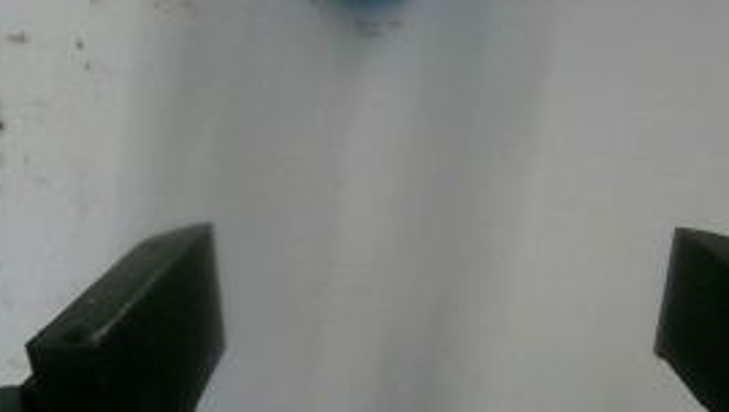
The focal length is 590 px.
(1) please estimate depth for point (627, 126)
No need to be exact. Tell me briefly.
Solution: I'd estimate 20 cm.
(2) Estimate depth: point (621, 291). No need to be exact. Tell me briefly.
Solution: About 20 cm.
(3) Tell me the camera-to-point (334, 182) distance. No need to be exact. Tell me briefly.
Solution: It's roughly 21 cm from the lens.
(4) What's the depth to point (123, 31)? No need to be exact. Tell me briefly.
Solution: 21 cm from the camera.
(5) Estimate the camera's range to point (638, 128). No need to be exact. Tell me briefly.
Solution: It's 20 cm away.
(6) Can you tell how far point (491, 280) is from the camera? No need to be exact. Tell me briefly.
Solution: Roughly 20 cm.
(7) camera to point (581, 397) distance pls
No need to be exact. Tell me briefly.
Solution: Roughly 20 cm from the viewpoint.
